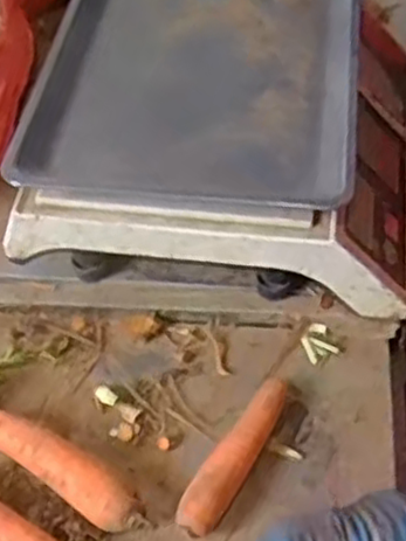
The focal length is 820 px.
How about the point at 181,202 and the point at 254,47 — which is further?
the point at 254,47

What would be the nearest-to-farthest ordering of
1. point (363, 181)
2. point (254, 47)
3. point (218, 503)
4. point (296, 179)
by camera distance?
1. point (218, 503)
2. point (296, 179)
3. point (363, 181)
4. point (254, 47)

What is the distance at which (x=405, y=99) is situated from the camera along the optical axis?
791 millimetres

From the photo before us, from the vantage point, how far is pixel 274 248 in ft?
1.95

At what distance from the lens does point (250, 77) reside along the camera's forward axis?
27.26 inches

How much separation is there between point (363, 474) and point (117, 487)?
179mm

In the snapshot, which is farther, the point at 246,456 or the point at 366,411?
the point at 366,411

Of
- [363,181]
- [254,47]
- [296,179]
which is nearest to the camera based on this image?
[296,179]

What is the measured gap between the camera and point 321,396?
2.039ft

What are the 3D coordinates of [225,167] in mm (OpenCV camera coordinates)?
(17, -76, 623)

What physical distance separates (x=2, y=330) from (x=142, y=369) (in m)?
0.12

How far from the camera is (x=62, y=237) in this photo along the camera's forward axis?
616mm

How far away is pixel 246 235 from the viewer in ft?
1.94

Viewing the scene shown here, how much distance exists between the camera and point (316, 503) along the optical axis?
56.0 centimetres

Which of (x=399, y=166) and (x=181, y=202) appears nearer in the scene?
(x=181, y=202)

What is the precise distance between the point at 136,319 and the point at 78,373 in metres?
0.07

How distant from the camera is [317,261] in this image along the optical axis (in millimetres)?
597

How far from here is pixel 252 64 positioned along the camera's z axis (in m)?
0.71

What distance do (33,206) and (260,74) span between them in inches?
8.71

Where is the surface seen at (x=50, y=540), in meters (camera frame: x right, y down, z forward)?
(-0.100, 0.176, 0.526)

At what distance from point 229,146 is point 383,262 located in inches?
5.72

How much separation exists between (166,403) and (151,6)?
369mm

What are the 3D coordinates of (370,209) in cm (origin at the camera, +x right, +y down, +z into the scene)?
(13.0, -4.7, 64.1)
